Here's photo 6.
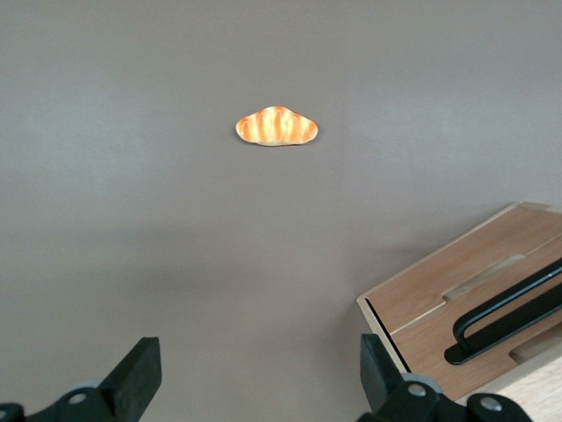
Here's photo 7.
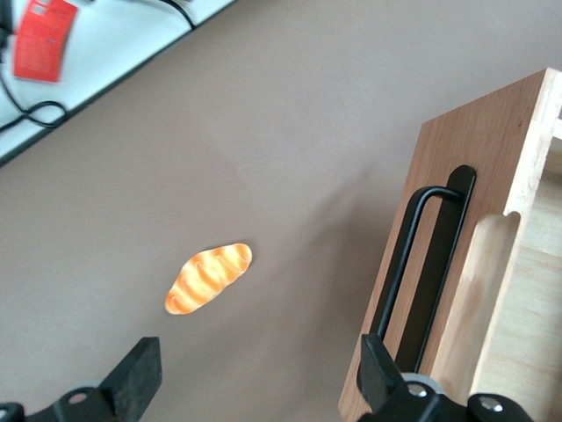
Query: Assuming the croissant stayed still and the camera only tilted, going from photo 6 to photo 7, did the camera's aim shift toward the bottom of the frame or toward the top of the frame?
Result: toward the top of the frame
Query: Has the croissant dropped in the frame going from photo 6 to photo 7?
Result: yes
